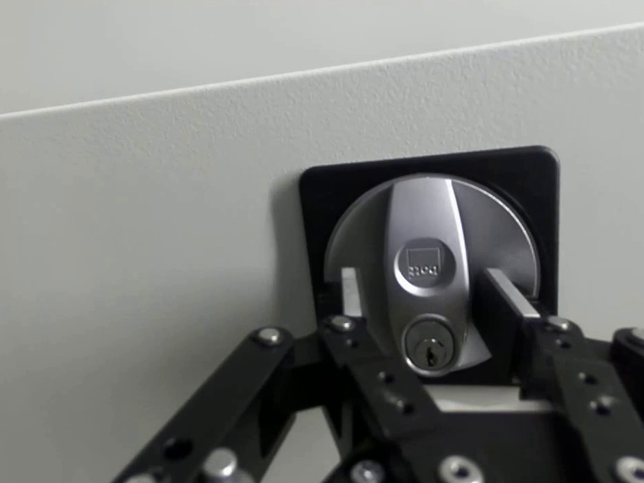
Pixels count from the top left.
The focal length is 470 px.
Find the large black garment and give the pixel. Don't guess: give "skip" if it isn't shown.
skip
Point to the keyhole, then give the depth in inches. Don't guess: give "skip" if it isn't shown.
x=432, y=354, 6.8 inches
Tell me how far into the scene the square black plate near x=335, y=182 sits, measured from the camera. Use inches. Don't guess: give "skip" if it isn't shown.
7.3 inches
Range to the spot at x=167, y=115? Use inches.
7.4 inches
At which pixel can you see the pale grey cabinet door, and how far away, in inches? Don't guess: give "skip" if it isn't shown.
x=136, y=221, 7.9 inches
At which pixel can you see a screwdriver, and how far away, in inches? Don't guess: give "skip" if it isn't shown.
skip
